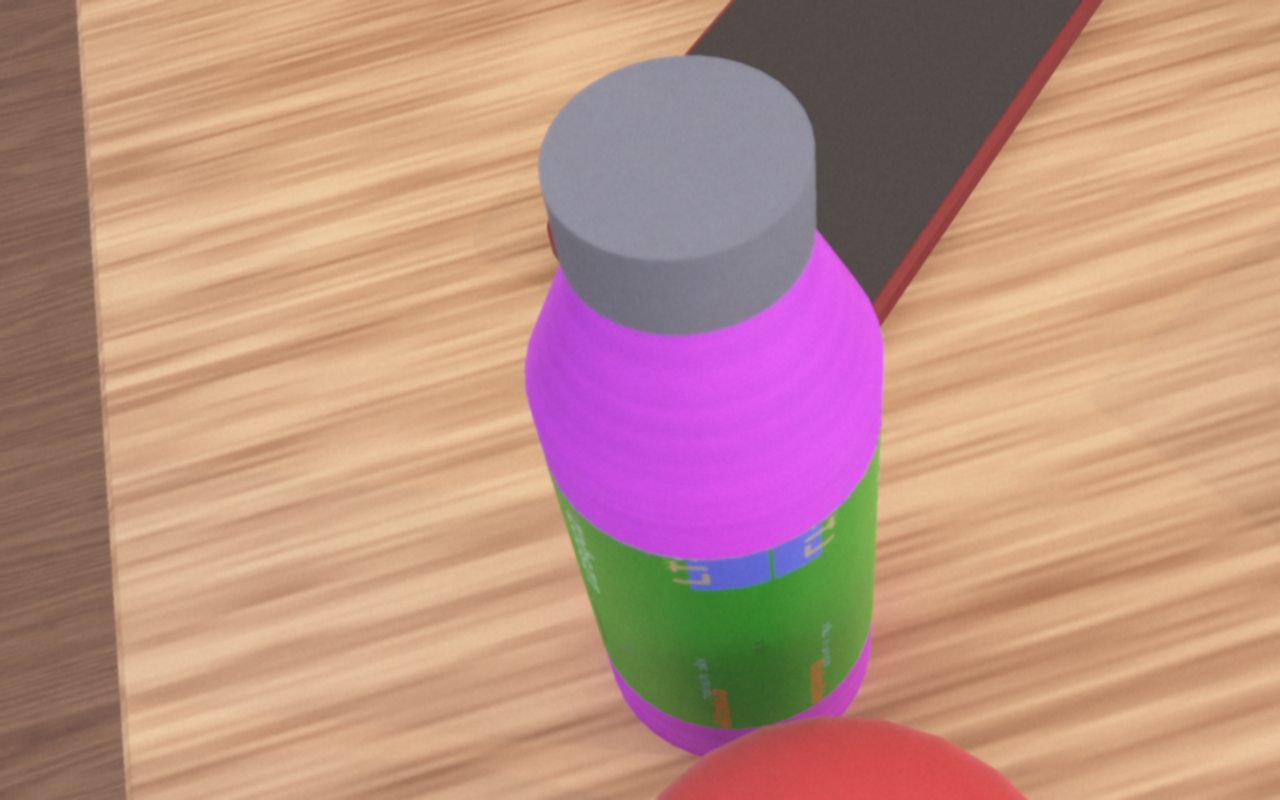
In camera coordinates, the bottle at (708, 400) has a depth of 16.5 cm.
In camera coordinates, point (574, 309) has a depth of 16.8 cm.
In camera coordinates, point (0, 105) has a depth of 132.6 cm.
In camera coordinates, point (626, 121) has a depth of 15.9 cm.
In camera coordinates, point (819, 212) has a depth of 29.9 cm.
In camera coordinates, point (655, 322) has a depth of 15.7 cm.
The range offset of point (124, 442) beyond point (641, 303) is 14.2 cm.
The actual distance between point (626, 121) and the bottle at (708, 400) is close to 3.3 cm.
